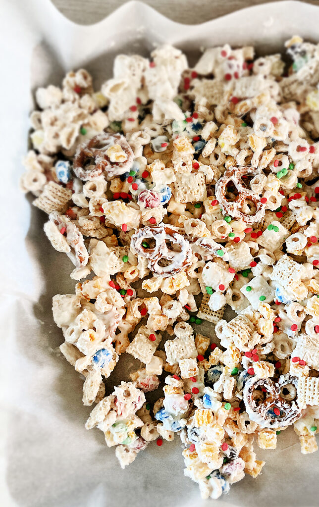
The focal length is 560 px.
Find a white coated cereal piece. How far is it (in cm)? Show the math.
Pixel: (144, 344)
Edge pixels: (136, 358), (150, 331)
Size in pixels = sqrt((150 - 136)^2 + (358 - 331)^2) = 30 px
Actual size ≈ 2.1 cm
Depth = focal length * actual size / size in pixels = 560 * 2.1 / 30 = 39.2 cm
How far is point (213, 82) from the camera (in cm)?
42.6
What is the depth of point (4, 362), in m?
0.376
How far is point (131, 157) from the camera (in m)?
0.393
